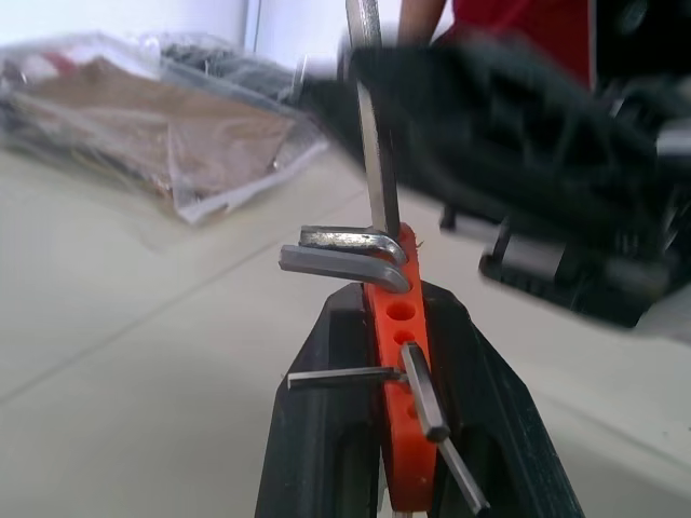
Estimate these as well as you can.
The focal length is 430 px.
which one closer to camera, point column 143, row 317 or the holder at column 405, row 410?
holder at column 405, row 410
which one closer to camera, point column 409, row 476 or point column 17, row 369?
point column 409, row 476
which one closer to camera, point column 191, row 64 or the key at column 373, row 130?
key at column 373, row 130
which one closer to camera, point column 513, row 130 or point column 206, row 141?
point column 513, row 130
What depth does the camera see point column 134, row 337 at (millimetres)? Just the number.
205
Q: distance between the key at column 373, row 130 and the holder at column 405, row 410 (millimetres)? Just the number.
42
